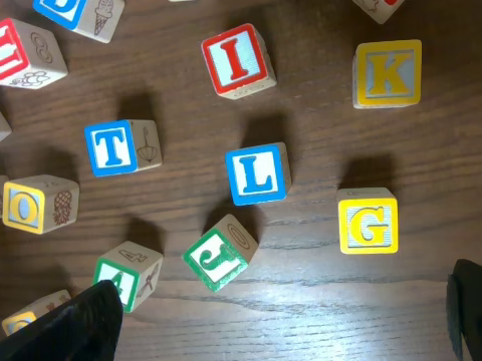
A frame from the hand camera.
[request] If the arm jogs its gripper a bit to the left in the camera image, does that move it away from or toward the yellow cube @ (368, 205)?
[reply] Away from.
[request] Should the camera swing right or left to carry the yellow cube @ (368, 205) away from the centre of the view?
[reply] Left.
